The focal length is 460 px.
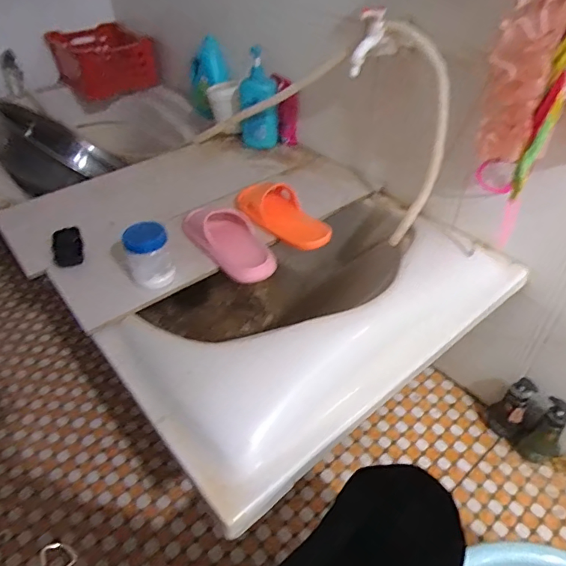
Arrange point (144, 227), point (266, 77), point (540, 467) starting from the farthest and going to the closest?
point (266, 77) > point (540, 467) > point (144, 227)

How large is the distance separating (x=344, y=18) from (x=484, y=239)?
1.854 feet

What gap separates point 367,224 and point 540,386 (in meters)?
0.51

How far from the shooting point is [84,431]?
42.81 inches

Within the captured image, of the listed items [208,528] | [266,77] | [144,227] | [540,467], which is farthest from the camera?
[266,77]

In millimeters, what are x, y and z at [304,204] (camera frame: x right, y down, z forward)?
(55, -202, 1187)

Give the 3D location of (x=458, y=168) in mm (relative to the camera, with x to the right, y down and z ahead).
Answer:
(347, -226, 910)

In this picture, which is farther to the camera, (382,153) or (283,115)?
(283,115)

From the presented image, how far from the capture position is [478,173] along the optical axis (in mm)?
836

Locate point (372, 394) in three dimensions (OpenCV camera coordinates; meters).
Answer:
(0.128, 0.160, 0.656)

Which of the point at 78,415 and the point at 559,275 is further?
the point at 78,415

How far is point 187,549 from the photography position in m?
0.90

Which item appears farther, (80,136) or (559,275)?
(80,136)

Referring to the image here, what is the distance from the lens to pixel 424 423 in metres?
1.12

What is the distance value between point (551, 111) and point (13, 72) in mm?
1763

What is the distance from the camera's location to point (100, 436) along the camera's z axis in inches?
42.52

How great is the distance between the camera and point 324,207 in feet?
3.87

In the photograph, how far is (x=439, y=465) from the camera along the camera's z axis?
1036 mm

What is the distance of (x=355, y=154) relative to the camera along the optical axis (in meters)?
1.09

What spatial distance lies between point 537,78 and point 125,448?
3.484 ft

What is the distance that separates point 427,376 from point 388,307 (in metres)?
0.59

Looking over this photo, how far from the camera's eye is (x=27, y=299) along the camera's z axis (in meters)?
1.47

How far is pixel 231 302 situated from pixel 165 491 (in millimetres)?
538
